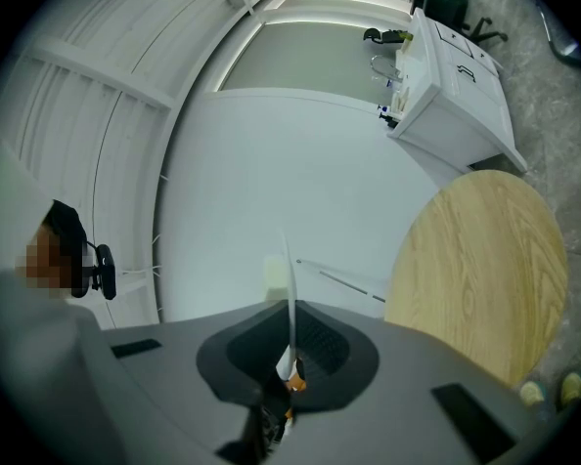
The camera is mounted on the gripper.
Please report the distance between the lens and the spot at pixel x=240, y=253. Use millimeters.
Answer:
1122 millimeters or so.
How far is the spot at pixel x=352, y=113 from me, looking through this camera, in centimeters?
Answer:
I'd say 79.6 centimeters.
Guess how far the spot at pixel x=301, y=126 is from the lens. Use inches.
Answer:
The spot at pixel x=301, y=126 sits about 35.1 inches away.
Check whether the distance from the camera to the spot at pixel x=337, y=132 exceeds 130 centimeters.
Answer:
Nope.
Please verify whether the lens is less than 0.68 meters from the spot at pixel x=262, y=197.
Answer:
Nope.
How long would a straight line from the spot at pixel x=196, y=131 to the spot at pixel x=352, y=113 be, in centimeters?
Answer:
About 136.1 centimeters, straight-line.
